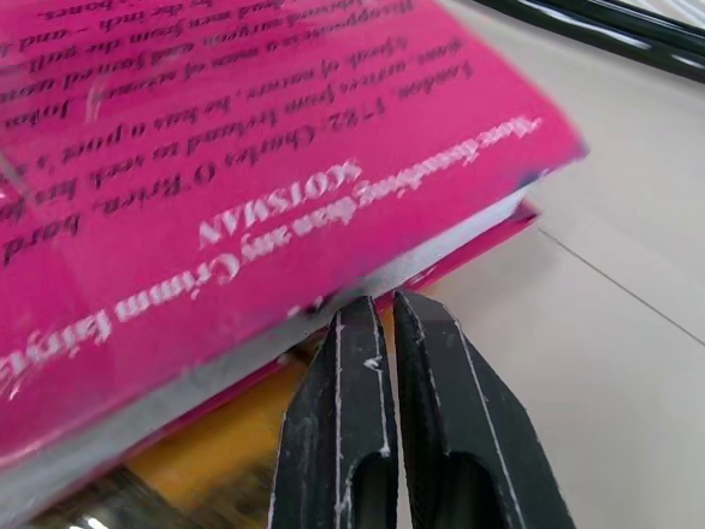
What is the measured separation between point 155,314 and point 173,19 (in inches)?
3.05

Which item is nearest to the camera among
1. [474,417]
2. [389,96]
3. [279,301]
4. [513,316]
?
[474,417]

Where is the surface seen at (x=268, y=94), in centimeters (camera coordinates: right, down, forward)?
(-1.9, -3.8, 10.4)

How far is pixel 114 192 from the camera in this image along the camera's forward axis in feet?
0.286

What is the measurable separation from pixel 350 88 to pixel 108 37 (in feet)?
0.190

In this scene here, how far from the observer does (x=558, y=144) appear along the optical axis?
0.379 feet

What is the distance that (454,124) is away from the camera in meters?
0.107

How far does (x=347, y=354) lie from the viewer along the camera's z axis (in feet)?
0.237

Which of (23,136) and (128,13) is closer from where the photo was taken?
(23,136)

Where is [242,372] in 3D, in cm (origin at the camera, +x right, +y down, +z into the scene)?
(-2.1, 2.1, 9.2)

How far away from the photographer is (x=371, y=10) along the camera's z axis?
0.124 meters

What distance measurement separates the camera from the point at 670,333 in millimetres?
164

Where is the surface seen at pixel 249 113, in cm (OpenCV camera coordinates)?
(-2.2, -3.2, 10.0)

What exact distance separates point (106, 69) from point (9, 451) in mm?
79

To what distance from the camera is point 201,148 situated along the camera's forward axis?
9.4 cm

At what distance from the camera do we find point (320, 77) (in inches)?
4.27

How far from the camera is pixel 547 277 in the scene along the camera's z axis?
0.538 feet

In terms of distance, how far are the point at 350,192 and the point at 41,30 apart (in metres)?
0.083

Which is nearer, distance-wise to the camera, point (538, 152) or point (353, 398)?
point (353, 398)

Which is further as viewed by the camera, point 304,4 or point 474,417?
point 304,4

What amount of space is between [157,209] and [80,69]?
43 mm

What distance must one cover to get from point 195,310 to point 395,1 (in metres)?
0.100

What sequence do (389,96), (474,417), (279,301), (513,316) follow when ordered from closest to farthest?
(474,417)
(279,301)
(389,96)
(513,316)
